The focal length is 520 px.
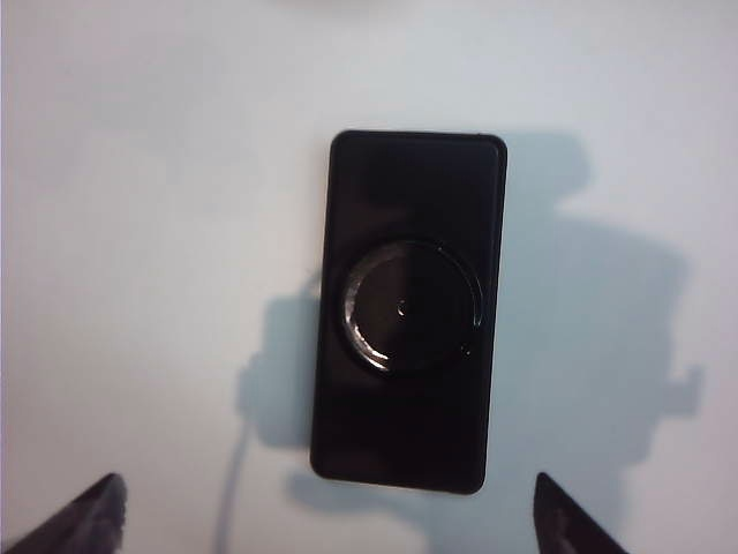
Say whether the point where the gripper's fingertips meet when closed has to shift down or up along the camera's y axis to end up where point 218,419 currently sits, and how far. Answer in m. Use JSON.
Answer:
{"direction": "down", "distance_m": 0.026}

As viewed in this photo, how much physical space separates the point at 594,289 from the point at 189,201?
17.5cm

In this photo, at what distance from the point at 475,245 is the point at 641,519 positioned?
134mm

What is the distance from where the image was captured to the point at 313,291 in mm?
226

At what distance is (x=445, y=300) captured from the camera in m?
0.201

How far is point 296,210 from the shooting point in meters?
0.225

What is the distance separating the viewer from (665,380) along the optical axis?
0.701 ft

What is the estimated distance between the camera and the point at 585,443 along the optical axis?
21.8 cm

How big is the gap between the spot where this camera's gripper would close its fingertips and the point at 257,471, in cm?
15.0

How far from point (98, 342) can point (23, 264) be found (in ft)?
0.162

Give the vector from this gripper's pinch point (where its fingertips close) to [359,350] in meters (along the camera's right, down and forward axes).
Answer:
(0.002, -0.008, 0.109)

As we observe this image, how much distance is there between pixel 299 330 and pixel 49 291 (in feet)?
0.378

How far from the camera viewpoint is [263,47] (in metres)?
0.225

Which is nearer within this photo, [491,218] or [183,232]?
[491,218]

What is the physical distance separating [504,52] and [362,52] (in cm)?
5.8

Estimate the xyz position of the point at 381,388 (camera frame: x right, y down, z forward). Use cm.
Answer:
(0.2, 4.4, 20.6)

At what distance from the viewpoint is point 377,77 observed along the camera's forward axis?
22.1 centimetres

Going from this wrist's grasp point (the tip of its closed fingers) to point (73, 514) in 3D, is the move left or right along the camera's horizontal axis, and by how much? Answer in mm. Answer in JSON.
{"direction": "left", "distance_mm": 38}

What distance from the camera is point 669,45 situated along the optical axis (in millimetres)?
210

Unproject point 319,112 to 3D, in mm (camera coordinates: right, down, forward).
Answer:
(-24, -69, 223)

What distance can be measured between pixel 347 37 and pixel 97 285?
0.505 ft

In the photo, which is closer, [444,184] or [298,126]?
[444,184]

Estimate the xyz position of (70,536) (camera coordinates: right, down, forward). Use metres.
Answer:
(-0.045, 0.039, 0.078)

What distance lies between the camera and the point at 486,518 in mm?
222

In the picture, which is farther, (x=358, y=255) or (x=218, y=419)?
(x=218, y=419)
